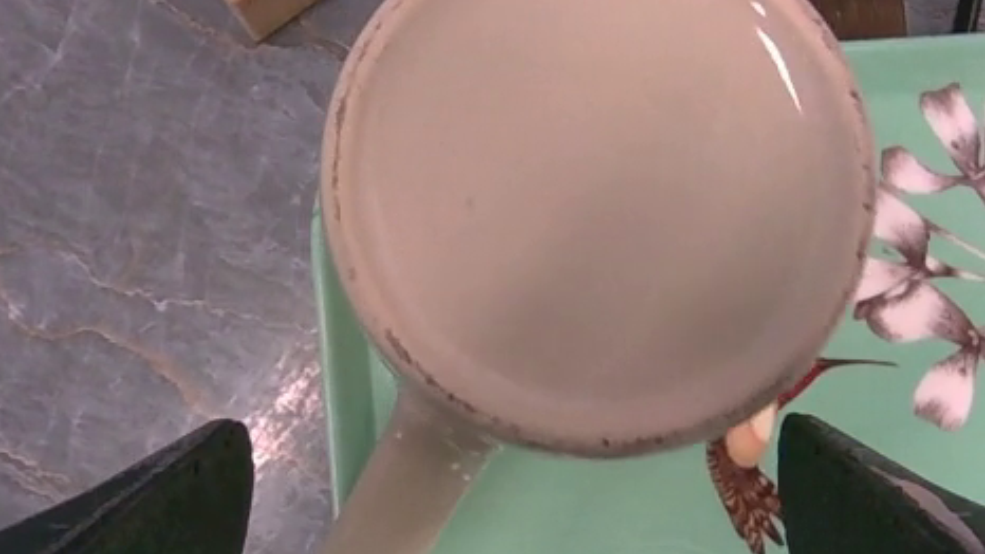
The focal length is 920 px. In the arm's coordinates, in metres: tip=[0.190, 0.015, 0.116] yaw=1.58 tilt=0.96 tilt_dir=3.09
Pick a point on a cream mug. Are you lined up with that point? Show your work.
Cream mug: at (597, 146)
Spot straight below the gripper: (510, 442)
Offset right in the image: about 0.008 m
Offset up in the image: about 0.040 m
Image right, in the arm's axes = (cos(yaw), sin(yaw)) = (cos(1.58), sin(1.58)) = (-0.009, 1.000)
Image up, in the arm's axes = (-sin(yaw), cos(yaw)) = (-1.000, -0.009)
Move = offset right * image right + offset up * image up = 0.008 * (-0.009, 1.000) + 0.040 * (-1.000, -0.009) = (-0.040, 0.008) m
Target = tip + move = (0.190, 0.015) + (-0.040, 0.008) = (0.150, 0.023) m
Length of the move = sqrt((-0.040)^2 + 0.008^2) = 0.041 m
Lined up (within 0.02 m)? 0.041 >= 0.02, so no
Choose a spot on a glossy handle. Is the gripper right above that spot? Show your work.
Glossy handle: at (430, 453)
Spot straight below the gripper: (510, 442)
Offset right in the image: about -0.013 m
Offset up in the image: about -0.002 m
Image right, in the arm's axes = (cos(yaw), sin(yaw)) = (cos(1.58), sin(1.58)) = (-0.009, 1.000)
Image up, in the arm's axes = (-sin(yaw), cos(yaw)) = (-1.000, -0.009)
Move = offset right * image right + offset up * image up = -0.013 * (-0.009, 1.000) + (-0.002) * (-1.000, -0.009) = (0.002, -0.013) m
Target = tip + move = (0.190, 0.015) + (0.002, -0.013) = (0.192, 0.002) m
Length of the move = sqrt(0.002^2 + (-0.013)^2) = 0.013 m
Lined up (within 0.02 m)? 0.013 < 0.02, so yes
